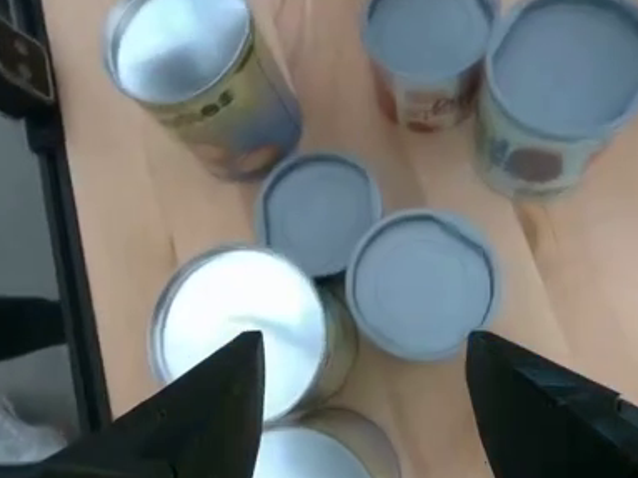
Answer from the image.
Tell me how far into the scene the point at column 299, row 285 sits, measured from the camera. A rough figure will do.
~19 cm

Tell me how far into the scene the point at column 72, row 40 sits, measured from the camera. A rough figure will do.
~36 cm

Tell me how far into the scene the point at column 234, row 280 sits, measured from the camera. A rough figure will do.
~20 cm

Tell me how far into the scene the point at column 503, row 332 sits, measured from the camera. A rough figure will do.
~27 cm

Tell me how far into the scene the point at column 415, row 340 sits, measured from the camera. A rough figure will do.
~22 cm

